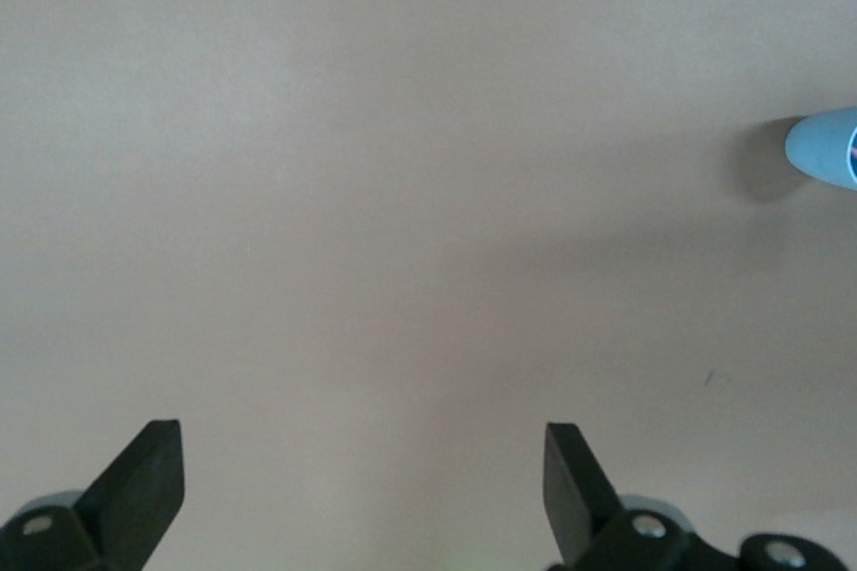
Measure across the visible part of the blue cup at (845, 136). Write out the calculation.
Real span ≈ 6.9 cm
Edges: (845, 108), (845, 186)
Span in pixels = 186 - 108 = 78 px
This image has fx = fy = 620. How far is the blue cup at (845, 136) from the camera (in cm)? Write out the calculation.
Depth = focal length · real span / span in pixels = 620 · 6.9 / 78 = 54.8 cm
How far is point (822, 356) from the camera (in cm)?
64.0
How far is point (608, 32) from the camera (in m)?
0.579
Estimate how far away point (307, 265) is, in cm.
61.8
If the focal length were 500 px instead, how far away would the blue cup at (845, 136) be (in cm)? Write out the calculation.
Depth = focal length · real span / span in pixels = 500 · 6.9 / 78 = 44.2 cm
